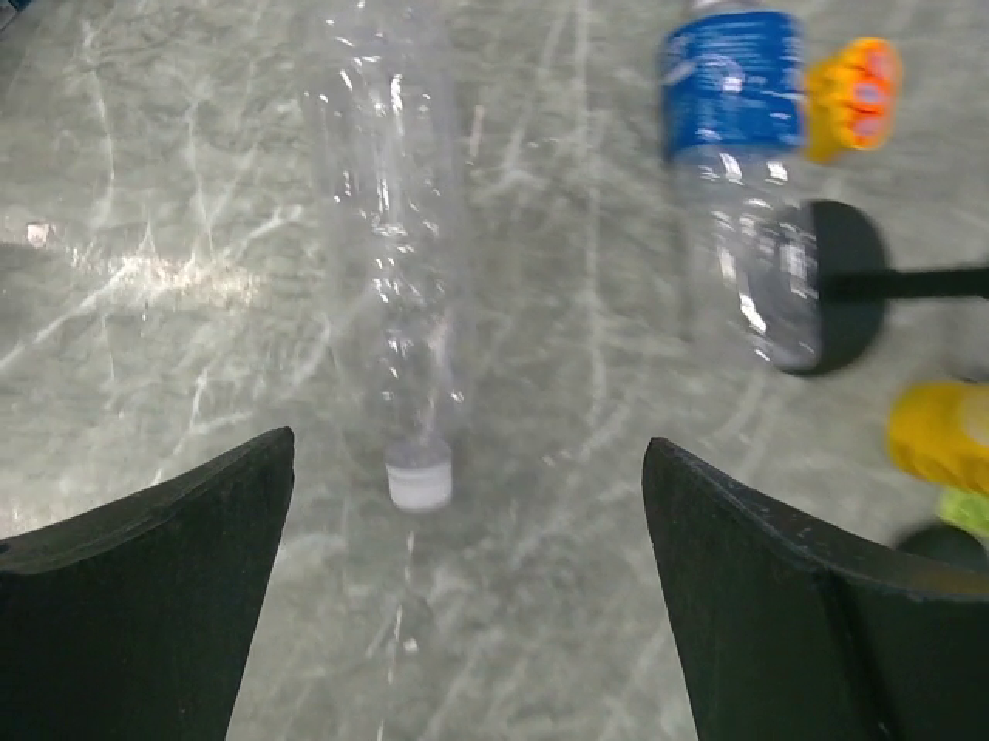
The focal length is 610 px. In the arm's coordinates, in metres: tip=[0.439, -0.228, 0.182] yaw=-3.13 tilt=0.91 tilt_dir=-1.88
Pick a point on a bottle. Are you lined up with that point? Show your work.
Bottle: at (379, 108)
Going straight down, the gripper lands at: (364, 398)
Gap right in the picture: about 0.006 m
Gap up in the picture: about 0.140 m
Picture right, in the arm's axes = (cos(yaw), sin(yaw)) = (cos(-3.13), sin(-3.13)) = (-1.000, -0.012)
Picture up, in the arm's axes = (-sin(yaw), cos(yaw)) = (0.012, -1.000)
Move = gap right * picture right + gap up * picture up = 0.006 * (-1.000, -0.012) + 0.140 * (0.012, -1.000) = (-0.004, -0.140) m
New position = tip + move = (0.439, -0.228) + (-0.004, -0.140) = (0.435, -0.368) m
Length of the move = sqrt((-0.004)^2 + (-0.140)^2) = 0.140 m
Lined up (within 0.02 m)? 0.140 >= 0.02, so no
